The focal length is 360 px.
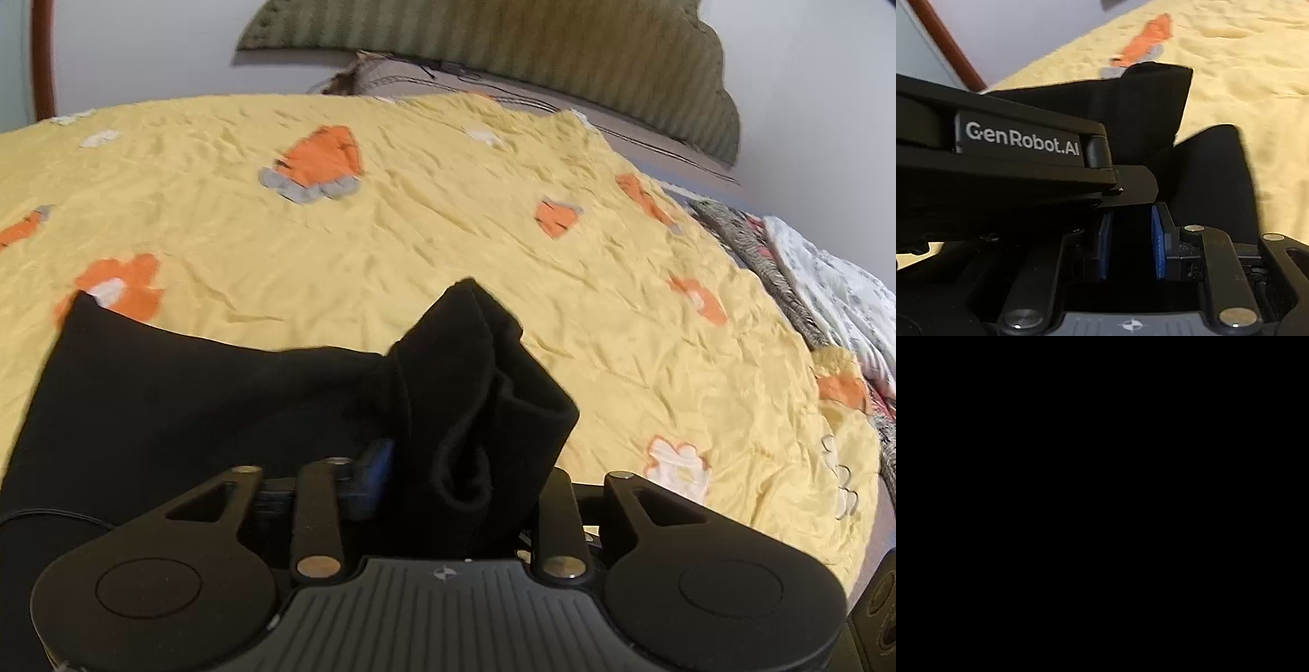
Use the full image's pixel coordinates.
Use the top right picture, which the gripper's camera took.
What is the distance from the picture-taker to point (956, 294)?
0.066 metres

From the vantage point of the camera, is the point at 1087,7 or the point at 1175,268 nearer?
the point at 1175,268

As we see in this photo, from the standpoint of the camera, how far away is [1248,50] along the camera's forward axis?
308mm

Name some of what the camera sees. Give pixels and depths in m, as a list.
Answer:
- pants (1209,169): 0.195 m

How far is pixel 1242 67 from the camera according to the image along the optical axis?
0.950 feet

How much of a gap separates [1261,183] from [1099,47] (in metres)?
0.482

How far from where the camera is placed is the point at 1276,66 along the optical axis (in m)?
0.262

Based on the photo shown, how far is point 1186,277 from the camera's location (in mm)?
97

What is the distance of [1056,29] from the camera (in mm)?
1464

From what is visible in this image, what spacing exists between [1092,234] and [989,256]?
0.033 meters

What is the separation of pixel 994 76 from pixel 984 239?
170.9cm

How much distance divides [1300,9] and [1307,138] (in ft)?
0.657

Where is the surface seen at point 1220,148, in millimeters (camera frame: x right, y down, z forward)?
(68, -10, 205)

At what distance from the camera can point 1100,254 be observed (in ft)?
0.327

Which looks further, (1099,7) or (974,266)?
(1099,7)

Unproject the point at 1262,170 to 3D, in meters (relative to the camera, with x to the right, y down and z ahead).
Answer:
(0.091, 0.003, 0.196)

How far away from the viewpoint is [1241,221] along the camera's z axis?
163 millimetres

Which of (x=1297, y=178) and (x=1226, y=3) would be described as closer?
(x=1297, y=178)
